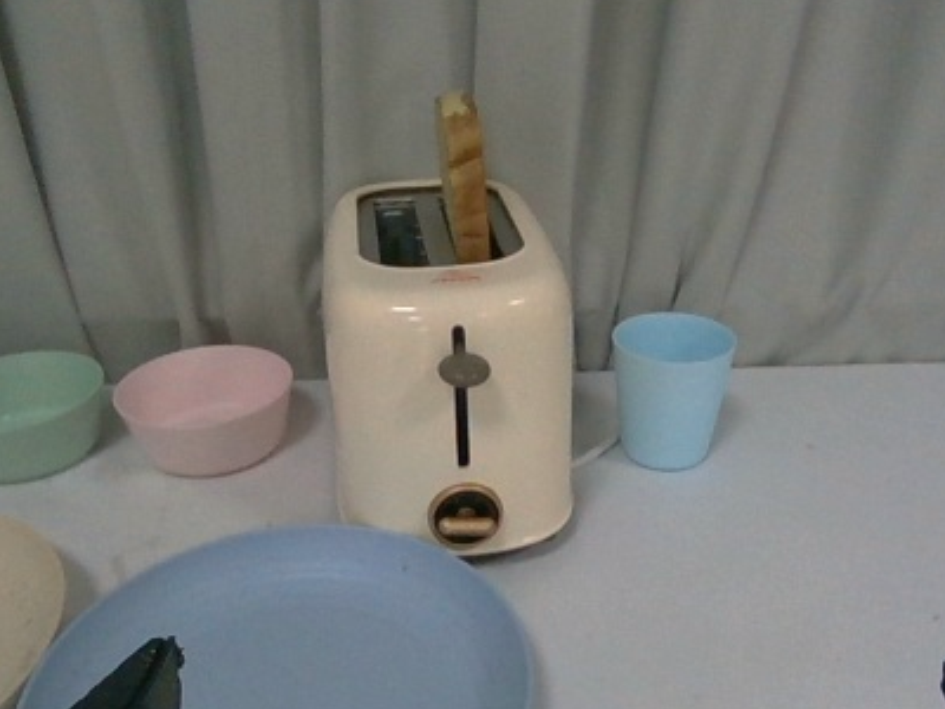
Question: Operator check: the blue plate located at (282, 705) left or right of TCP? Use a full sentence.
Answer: The side of the gripper that the blue plate located at (282, 705) is on is the left.

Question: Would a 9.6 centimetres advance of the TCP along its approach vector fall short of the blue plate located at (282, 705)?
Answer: Yes

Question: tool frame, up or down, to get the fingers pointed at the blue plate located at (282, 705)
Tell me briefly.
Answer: Move down.

